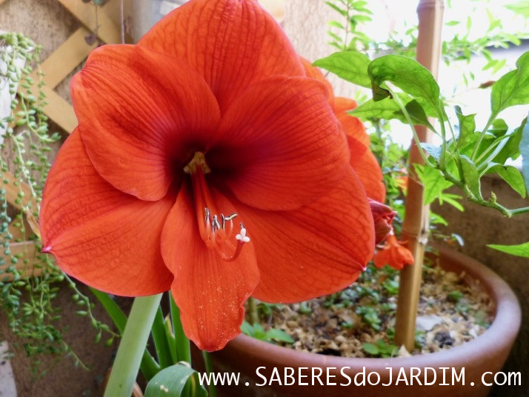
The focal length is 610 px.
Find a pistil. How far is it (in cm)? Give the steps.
Location: (210, 215)
Opposite edges: (190, 161), (233, 260)
Apparent size = √((233 - 190)² + (260 - 161)²) = 108 px
Real size ≈ 6.0 cm
Distance from the camera = focal length × real size / apparent size = 610 × 6.0 / 108 = 33.9 cm
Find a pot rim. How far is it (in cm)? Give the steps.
Location: (430, 359)
Opposite edges: (225, 348), (518, 306)
Apparent size = √((518 - 225)² + (348 - 306)²) = 296 px
Real size ≈ 25.0 cm
Distance from the camera = focal length × real size / apparent size = 610 × 25.0 / 296 = 51.5 cm
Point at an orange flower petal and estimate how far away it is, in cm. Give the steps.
Location: (102, 228)
Opposite edges: (52, 167), (154, 292)
Apparent size = √((154 - 52)² + (292 - 167)²) = 161 px
Real size ≈ 8.2 cm
Distance from the camera = focal length × real size / apparent size = 610 × 8.2 / 161 = 31.1 cm
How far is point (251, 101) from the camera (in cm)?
32.9
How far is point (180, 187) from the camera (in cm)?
36.3
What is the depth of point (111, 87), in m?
0.312
